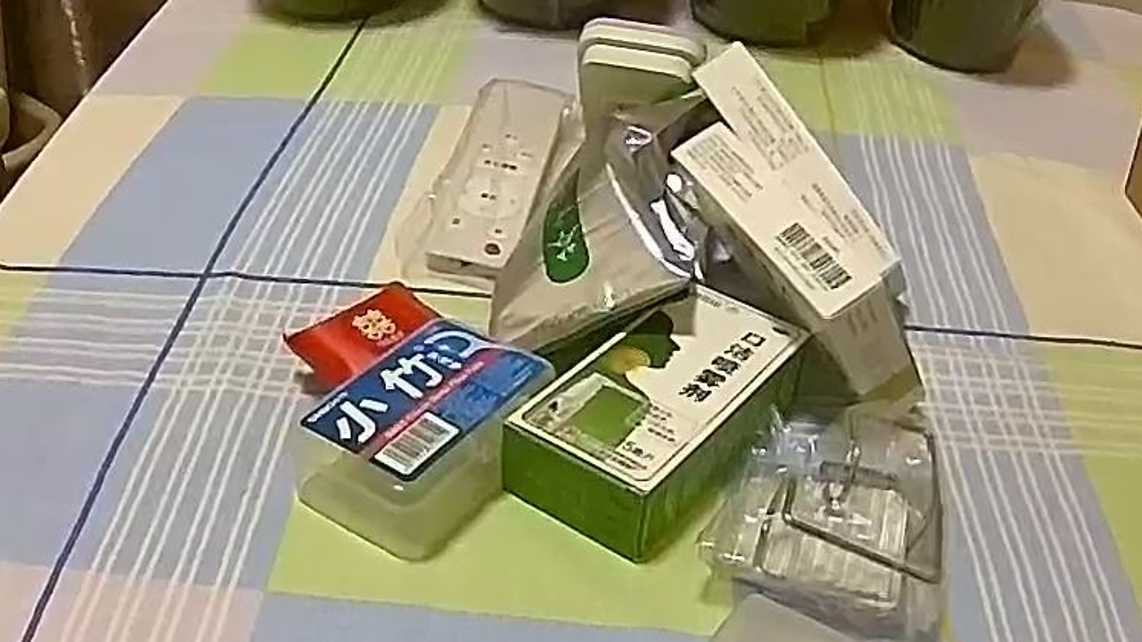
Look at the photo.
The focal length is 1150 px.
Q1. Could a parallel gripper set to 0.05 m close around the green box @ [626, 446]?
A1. no

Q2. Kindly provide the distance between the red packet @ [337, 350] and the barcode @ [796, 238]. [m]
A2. 0.169 m

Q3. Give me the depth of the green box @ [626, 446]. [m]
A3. 0.359 m

